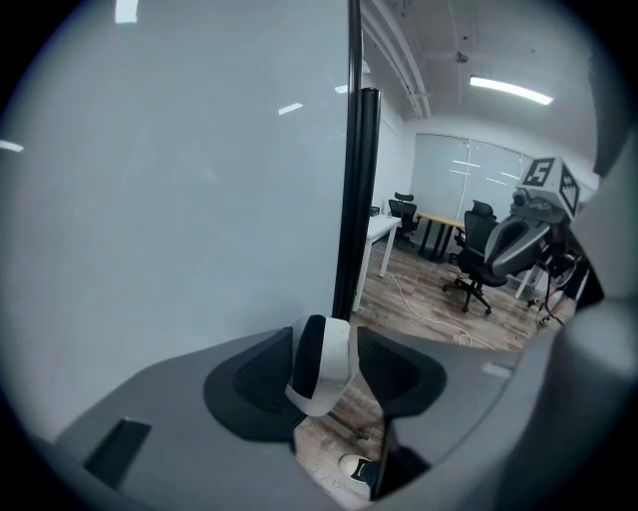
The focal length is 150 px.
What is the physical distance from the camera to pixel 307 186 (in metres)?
0.097

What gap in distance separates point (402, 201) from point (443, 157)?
143.8 cm

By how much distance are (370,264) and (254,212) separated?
7.392 ft

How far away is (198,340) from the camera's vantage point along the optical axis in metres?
0.066

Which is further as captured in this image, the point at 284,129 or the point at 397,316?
the point at 397,316

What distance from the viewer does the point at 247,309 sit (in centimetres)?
8.9

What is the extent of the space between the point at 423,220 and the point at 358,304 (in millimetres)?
2594

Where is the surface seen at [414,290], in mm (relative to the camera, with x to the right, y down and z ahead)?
(1136, 438, 1639)

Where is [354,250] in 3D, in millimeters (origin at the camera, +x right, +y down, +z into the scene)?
(39, -6, 174)

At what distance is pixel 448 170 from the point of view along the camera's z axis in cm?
230.2

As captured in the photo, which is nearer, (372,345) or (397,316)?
(372,345)

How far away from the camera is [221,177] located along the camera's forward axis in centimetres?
5.6

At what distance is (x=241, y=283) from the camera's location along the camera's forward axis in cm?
8.1

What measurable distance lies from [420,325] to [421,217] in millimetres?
2079

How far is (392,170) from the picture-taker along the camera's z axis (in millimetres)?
2489

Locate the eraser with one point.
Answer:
(322, 364)

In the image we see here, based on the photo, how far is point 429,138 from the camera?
2299mm

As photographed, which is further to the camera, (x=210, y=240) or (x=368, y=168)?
(x=368, y=168)
